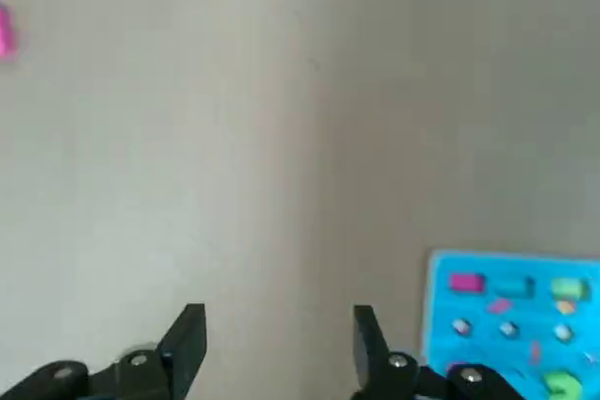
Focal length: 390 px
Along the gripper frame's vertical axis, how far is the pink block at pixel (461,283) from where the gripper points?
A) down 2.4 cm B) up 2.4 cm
A

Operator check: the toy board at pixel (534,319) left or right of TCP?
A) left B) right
B

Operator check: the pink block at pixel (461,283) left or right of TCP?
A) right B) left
A

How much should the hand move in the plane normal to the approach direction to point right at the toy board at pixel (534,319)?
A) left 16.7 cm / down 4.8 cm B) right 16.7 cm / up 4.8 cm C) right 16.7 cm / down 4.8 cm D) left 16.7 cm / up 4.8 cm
C

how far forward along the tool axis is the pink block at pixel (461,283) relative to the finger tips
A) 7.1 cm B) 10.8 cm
B

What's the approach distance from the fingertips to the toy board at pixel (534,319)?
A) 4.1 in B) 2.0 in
A

